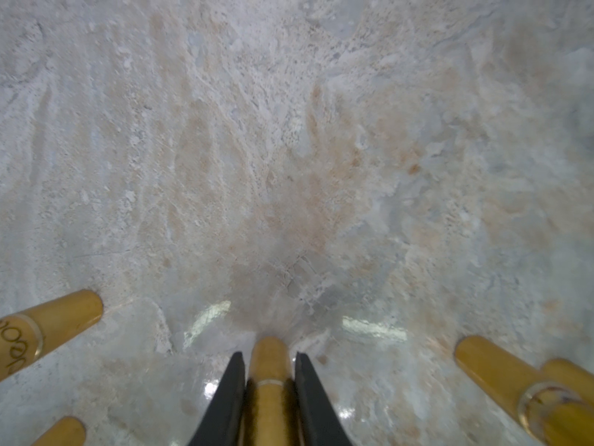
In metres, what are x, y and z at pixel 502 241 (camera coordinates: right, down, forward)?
(0.094, 0.008, 0.124)

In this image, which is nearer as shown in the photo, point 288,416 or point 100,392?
point 288,416

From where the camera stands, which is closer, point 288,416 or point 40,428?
point 288,416

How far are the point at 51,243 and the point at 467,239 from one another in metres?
0.204

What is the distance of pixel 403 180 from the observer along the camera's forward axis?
4.79 inches

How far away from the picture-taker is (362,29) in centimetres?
11.8

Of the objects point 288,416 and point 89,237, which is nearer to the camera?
point 288,416

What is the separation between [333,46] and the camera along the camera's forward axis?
0.387ft

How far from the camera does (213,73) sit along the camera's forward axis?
0.116m

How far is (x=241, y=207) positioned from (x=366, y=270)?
66 millimetres

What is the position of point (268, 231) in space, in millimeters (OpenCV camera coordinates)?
(-14, 4, 120)

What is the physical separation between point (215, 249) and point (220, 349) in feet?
0.152

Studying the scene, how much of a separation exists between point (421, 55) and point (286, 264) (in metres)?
0.109

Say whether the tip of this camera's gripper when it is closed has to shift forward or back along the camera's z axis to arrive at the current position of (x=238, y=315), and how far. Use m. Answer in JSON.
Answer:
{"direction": "forward", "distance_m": 0.026}

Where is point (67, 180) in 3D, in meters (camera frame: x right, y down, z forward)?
(-0.115, -0.020, 0.114)

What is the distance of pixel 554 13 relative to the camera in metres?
0.121

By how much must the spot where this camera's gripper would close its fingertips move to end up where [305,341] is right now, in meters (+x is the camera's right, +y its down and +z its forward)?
(0.012, 0.003, 0.028)

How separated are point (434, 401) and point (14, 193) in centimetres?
22.9

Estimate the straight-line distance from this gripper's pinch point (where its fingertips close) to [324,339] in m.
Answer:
0.036

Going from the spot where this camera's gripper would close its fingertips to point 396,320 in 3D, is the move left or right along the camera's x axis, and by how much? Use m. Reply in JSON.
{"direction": "right", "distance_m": 0.056}

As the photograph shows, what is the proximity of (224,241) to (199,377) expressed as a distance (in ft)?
0.216

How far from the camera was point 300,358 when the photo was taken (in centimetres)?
8.9

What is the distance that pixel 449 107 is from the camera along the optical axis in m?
0.121

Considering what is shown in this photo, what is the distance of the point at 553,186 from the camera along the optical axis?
0.408 feet

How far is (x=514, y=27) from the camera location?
0.121 m
